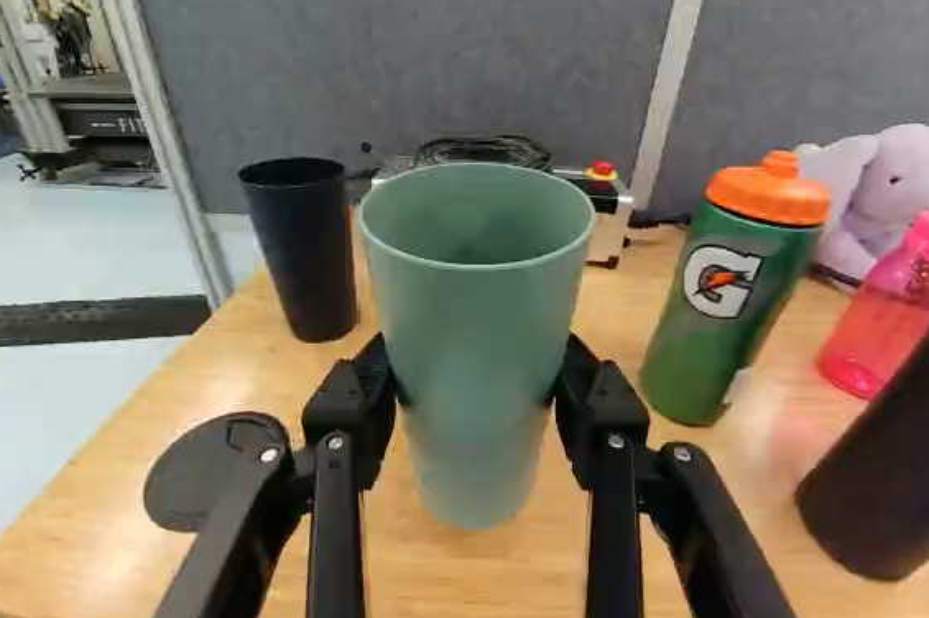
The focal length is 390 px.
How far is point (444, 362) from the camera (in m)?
0.129
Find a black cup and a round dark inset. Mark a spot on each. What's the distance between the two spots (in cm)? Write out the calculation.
Black cup: at (296, 196), depth ≈ 31.1 cm
Round dark inset: at (191, 472), depth ≈ 27.6 cm
Difference across the image ≈ 21.1 cm
Depth difference = 31.1 - 27.6 = 3.5 cm
Total distance = √(difference across the image² + depth difference²) = √(21.1² + 3.5²) = 21.4 cm
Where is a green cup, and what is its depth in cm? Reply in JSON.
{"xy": [476, 245], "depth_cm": 17.7}
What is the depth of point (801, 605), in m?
0.220
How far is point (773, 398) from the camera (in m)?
0.355
